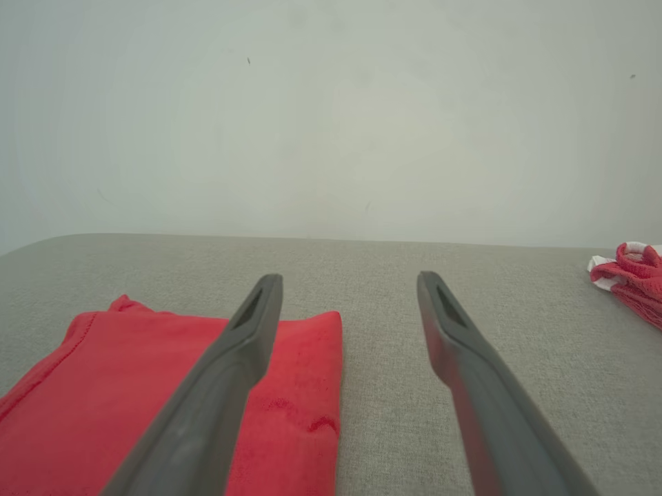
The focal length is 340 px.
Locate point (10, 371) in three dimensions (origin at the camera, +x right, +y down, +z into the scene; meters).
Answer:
(-0.255, 0.099, 0.274)

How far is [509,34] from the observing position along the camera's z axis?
0.475 metres

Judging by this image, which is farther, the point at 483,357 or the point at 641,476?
the point at 641,476

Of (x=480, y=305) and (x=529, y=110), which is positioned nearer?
(x=480, y=305)

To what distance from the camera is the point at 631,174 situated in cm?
48.7

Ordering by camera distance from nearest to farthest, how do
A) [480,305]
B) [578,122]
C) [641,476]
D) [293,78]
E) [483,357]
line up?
1. [483,357]
2. [641,476]
3. [480,305]
4. [578,122]
5. [293,78]

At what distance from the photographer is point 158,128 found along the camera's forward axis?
2.254 ft

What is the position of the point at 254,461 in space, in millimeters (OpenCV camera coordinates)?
(-41, 113, 174)

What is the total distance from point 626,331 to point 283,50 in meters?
0.593

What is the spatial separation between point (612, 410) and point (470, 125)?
17.96 inches

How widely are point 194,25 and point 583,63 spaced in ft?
1.986

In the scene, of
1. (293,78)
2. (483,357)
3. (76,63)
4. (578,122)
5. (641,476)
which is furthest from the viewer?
(76,63)

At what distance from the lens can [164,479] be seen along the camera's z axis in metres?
0.053

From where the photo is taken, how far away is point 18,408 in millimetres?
212

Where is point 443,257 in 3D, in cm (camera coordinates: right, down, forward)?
(13.5, 1.1, 39.7)

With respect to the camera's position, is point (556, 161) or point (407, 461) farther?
point (556, 161)

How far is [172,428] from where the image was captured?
0.200 feet

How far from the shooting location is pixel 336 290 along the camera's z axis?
1.113ft

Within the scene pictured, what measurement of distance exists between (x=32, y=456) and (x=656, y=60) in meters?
0.758

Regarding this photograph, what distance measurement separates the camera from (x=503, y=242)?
58.0 centimetres

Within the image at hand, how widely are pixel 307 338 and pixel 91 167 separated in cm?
75.6

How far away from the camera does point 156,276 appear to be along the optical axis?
1.311 ft

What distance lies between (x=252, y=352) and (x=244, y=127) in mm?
619
